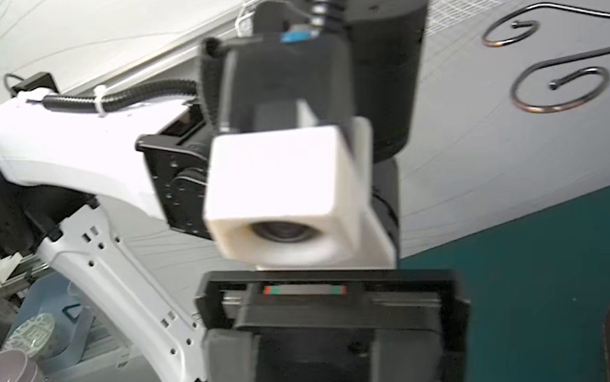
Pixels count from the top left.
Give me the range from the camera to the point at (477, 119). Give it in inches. I'd estimate 29.1 inches.
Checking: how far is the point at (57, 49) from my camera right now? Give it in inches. The point at (57, 49) sits about 25.7 inches away.
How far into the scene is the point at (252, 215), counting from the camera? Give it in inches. 4.0 inches.
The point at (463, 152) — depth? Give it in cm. Roughly 75.7 centimeters.
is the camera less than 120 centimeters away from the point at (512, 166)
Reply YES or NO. YES.
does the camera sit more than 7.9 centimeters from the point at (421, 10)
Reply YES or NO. YES.
